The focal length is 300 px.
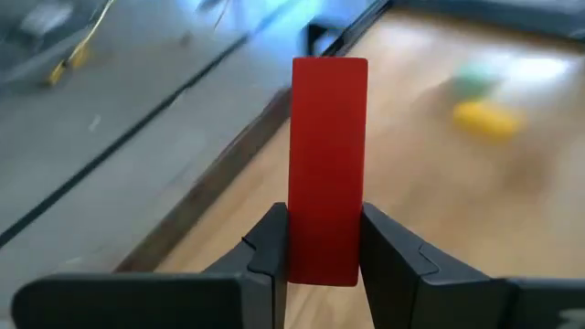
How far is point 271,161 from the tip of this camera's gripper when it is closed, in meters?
0.244

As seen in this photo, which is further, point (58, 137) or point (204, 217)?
point (58, 137)

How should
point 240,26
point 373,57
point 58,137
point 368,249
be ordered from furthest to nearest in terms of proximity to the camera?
point 240,26, point 58,137, point 373,57, point 368,249

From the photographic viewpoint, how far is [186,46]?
6.952 feet

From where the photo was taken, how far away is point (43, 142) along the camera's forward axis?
153.5cm

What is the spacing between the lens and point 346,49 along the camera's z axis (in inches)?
18.46

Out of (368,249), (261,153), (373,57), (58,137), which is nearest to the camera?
(368,249)

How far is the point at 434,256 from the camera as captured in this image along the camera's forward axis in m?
0.067

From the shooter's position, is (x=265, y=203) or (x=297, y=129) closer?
(x=297, y=129)

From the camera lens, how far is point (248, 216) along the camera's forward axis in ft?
1.007

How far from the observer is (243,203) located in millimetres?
317

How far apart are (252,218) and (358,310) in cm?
13.1

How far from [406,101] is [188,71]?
1.821 metres

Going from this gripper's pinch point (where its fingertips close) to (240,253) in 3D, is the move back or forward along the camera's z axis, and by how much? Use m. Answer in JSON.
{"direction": "back", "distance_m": 0.041}

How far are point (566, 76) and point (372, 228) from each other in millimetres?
491

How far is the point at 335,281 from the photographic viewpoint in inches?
3.68

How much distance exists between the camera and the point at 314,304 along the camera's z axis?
251mm

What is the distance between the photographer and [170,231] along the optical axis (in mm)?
294

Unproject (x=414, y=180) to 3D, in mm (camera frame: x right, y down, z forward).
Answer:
(129, 15, 319)

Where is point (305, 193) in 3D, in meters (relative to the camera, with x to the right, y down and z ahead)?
(0.003, 0.008, 0.094)

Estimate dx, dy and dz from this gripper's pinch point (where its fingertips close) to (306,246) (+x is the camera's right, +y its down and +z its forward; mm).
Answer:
(-6, 6, -16)

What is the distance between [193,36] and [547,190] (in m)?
2.388

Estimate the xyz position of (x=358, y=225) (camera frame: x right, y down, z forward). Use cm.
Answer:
(2.0, 1.8, 9.3)

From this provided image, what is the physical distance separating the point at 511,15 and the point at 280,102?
407 mm

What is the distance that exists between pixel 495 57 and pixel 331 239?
48.6 cm

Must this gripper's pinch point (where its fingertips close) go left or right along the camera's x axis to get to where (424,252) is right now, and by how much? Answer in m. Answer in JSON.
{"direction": "right", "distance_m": 0.020}
